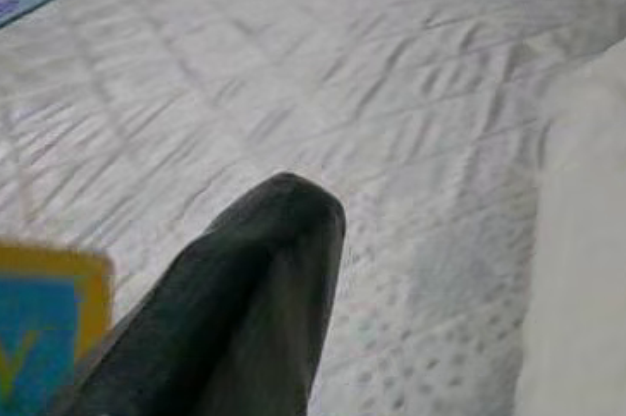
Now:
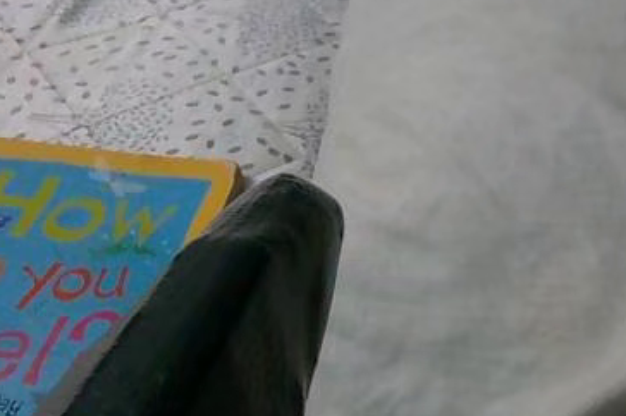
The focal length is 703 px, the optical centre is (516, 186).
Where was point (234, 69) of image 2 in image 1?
[405, 334]
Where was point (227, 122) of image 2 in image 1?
[398, 403]
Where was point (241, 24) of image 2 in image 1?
[411, 279]
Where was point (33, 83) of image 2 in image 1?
hidden
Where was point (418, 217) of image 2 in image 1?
out of view
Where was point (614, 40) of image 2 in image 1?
out of view
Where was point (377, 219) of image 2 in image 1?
out of view
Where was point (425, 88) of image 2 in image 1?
out of view
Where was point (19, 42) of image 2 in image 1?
hidden
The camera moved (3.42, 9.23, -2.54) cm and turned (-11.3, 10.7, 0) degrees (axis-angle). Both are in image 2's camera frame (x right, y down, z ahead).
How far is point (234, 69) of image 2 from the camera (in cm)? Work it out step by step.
In image 1: (405, 334)
Lens distortion: small
Without the rotation = (405, 334) rotated by (11.3, -10.7, 0) degrees = (268, 196)
Disparity in y = 196 − 69 = 127 px
Pixels from centre = 196 − 186 = 10 px
Depth = (focal length × move down − pixels from centre × move ahead) / disparity = (703 × 9.23 − 10 × (-2.54)) / 127 = (6488.69 − (-25.4)) / 127 = 6514.09 / 127 = 51.3 cm
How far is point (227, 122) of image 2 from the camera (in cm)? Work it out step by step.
In image 1: (398, 403)
Lens distortion: small
Without the rotation = (398, 403) rotated by (11.3, -10.7, 0) degrees = (265, 265)
Disparity in y = 265 − 122 = 143 px
Pixels from centre = 265 − 186 = 79 px
Depth = (focal length × move down − pixels from centre × move ahead) / disparity = (703 × 9.23 − 79 × (-2.54)) / 143 = (6488.69 − (-200.66)) / 143 = 6689.35 / 143 = 46.8 cm
